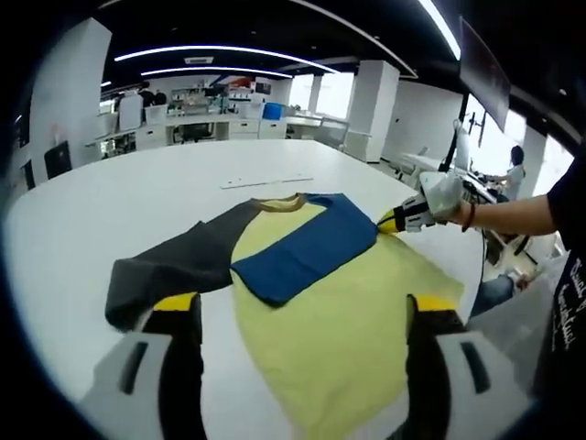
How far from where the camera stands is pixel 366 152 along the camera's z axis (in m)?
3.887

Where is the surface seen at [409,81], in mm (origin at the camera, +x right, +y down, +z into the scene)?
(2966, -3686, 3709)

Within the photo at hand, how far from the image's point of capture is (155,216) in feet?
1.066

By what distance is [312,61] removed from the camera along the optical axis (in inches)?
181.45

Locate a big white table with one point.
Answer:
[110, 211]

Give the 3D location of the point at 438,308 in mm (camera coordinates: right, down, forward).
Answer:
(73, 50, 75)

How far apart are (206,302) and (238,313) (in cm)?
4.5

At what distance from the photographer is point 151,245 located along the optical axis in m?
0.258

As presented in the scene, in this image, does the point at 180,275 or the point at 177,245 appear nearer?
the point at 180,275

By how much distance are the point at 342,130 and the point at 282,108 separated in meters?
0.951

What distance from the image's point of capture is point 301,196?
488 millimetres

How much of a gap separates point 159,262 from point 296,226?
256 mm

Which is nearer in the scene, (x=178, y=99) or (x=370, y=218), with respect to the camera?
(x=370, y=218)

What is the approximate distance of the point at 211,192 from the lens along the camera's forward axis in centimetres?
44.5

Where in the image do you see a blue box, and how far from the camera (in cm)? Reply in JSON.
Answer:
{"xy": [273, 111], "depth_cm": 244.1}

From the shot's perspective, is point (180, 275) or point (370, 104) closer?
point (180, 275)

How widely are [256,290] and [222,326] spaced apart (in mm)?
69

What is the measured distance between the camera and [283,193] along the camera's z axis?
49.9 centimetres

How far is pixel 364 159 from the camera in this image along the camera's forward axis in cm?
394.6
